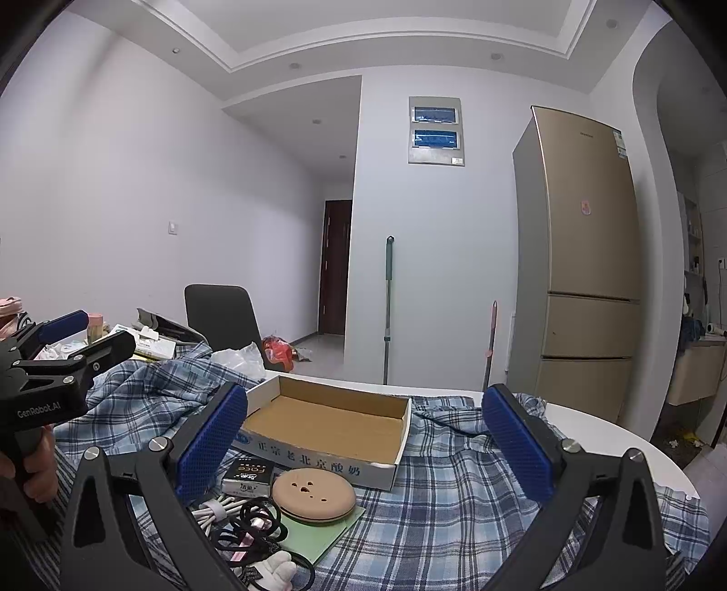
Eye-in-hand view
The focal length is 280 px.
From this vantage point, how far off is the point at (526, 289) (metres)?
1.18 m
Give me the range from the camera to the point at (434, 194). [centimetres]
145 cm
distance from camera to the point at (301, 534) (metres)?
0.18 m
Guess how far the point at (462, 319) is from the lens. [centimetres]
145 cm
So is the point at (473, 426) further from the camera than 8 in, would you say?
yes
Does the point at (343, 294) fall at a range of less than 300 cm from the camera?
no
